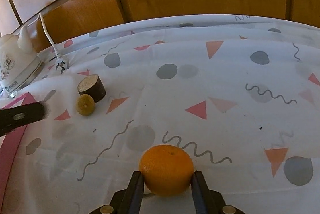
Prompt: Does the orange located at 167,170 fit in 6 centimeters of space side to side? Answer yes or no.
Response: Yes

